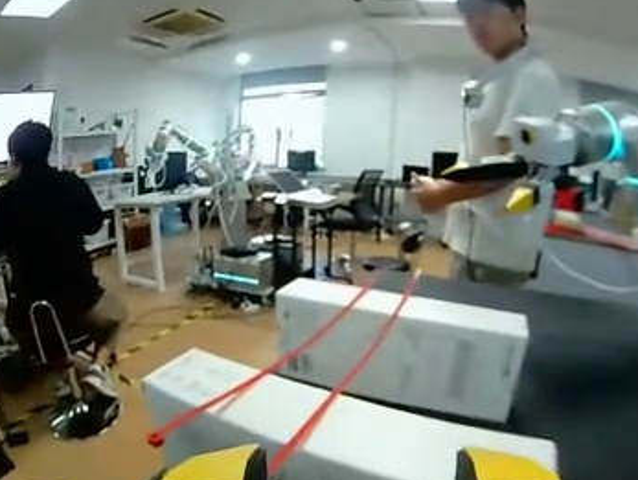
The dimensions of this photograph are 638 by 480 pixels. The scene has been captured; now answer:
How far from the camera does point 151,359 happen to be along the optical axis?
6.384 feet

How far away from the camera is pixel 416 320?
0.376 metres

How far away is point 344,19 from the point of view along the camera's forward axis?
3.658m

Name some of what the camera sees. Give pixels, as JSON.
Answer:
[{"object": "straps", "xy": [337, 381]}]

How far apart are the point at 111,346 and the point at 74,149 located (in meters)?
3.293

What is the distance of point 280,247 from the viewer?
9.793 feet

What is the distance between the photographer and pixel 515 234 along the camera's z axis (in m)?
1.000

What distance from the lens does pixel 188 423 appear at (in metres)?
0.234

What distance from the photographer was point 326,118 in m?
5.346

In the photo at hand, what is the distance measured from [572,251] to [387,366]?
1606mm

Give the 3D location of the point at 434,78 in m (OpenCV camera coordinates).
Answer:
(1.432, -2.138, 4.600)

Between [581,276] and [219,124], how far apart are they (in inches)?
226.33

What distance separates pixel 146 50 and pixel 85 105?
103.3 cm

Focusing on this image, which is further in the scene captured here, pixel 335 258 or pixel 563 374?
pixel 335 258

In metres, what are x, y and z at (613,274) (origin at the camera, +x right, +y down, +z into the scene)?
(1.402, 0.132, 1.480)

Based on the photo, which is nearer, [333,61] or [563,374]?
[563,374]

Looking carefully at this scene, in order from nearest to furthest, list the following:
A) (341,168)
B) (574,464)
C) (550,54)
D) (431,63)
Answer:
(574,464) < (550,54) < (431,63) < (341,168)

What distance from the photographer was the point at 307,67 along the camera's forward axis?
531.6cm
